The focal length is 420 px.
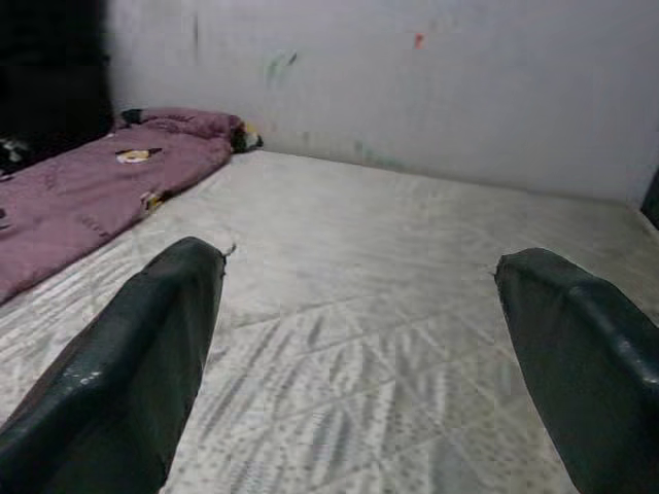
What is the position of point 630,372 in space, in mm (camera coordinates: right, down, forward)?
(44, 19, 61)

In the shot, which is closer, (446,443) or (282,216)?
(446,443)

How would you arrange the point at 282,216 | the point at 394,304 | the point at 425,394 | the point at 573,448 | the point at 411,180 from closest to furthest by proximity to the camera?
1. the point at 573,448
2. the point at 425,394
3. the point at 394,304
4. the point at 282,216
5. the point at 411,180

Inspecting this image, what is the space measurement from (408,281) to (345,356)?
9.46 inches

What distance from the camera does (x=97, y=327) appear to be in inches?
2.50

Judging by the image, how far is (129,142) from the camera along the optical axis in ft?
4.369

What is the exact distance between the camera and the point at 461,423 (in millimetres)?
547

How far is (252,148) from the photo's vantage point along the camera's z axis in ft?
4.658

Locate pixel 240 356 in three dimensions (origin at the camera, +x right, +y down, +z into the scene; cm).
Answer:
(-13.2, 16.9, 62.5)

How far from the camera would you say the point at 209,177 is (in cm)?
120.7

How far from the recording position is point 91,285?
756 mm

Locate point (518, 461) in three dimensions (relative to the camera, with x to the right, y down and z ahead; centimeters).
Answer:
(22.8, 26.4, 50.6)

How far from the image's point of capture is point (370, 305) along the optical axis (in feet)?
2.448

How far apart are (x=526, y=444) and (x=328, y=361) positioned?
0.910 feet

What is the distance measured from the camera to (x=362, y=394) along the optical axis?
578mm

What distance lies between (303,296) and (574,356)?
69.3cm

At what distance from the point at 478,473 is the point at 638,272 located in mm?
650

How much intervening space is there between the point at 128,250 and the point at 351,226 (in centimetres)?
48.5

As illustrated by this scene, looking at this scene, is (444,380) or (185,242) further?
(444,380)

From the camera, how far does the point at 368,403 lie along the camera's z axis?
0.565 meters

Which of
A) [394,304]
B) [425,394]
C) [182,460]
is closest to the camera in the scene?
[182,460]

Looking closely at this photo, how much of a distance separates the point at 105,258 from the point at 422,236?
2.212 ft

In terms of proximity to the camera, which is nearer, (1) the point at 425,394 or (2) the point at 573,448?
(2) the point at 573,448
